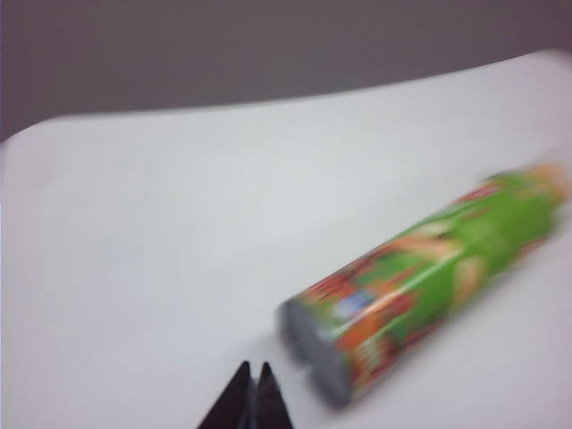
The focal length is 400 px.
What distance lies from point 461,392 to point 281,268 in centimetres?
14.6

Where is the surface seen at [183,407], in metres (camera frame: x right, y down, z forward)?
(-0.064, 0.112, 0.238)

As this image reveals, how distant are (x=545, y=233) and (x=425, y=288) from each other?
12.1 cm

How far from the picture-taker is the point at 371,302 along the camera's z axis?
0.222 m

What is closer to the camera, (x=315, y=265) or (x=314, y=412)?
(x=314, y=412)

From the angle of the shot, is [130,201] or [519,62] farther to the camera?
[519,62]

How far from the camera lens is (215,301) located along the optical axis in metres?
0.287

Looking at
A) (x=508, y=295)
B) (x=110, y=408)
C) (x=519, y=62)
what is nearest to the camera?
(x=110, y=408)

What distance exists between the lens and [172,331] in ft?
0.882

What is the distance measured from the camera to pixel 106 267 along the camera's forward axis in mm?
297

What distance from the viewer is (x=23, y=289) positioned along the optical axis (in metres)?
0.279

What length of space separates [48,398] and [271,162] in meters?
0.253

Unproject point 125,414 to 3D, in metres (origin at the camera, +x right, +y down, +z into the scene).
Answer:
(-0.096, 0.114, 0.233)

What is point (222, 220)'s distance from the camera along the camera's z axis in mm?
338

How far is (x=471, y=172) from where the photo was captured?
16.22 inches

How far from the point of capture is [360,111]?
46.5cm

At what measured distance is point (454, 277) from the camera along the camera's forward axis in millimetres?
245

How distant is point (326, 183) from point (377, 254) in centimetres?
13.9

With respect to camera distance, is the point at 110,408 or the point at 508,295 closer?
the point at 110,408

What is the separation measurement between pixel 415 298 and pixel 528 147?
0.315m

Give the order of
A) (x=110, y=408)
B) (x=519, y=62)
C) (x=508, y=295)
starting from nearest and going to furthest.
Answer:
1. (x=110, y=408)
2. (x=508, y=295)
3. (x=519, y=62)

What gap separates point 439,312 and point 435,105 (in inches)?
12.81

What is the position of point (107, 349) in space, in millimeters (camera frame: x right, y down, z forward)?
(-117, 84, 257)
